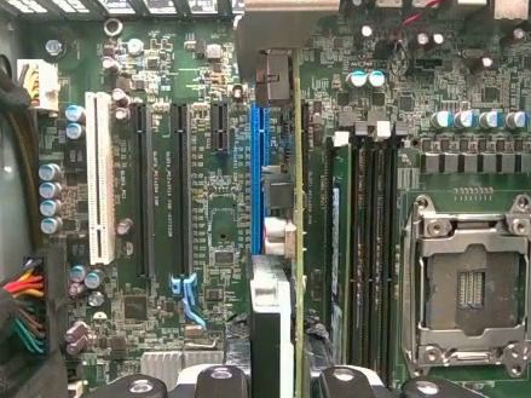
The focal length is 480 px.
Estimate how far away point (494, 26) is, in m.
0.24
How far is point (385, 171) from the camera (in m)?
0.25
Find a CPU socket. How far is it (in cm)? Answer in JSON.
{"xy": [471, 264], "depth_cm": 25.7}
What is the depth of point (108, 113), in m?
0.24
